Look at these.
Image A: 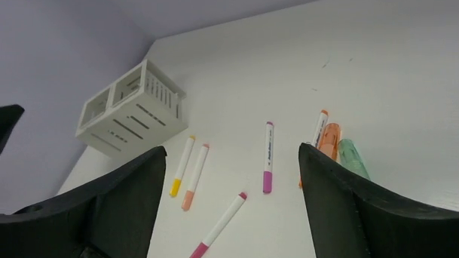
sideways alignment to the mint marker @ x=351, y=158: Right: 14.3 cm
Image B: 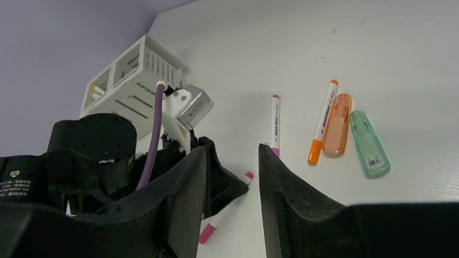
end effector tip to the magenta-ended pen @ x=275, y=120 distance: 30.3 cm
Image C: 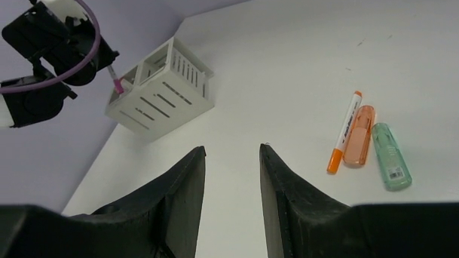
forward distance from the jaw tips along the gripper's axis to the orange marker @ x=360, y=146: 11.9 cm
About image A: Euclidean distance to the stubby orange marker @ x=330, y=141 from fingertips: 28.6 cm
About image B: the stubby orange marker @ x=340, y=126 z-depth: 36.3 cm
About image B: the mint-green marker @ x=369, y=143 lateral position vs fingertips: Right: 14.7 cm
